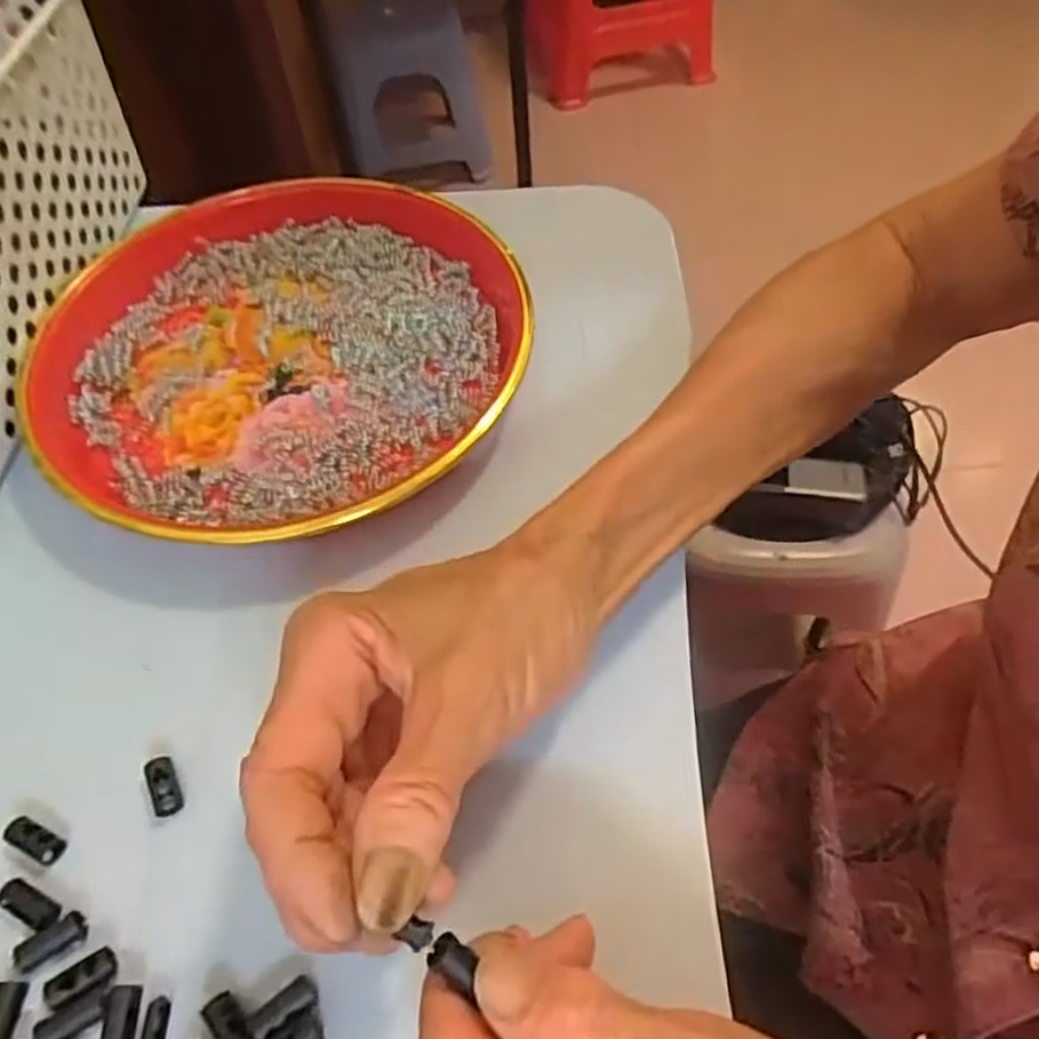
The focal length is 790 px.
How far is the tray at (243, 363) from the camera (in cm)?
36.4
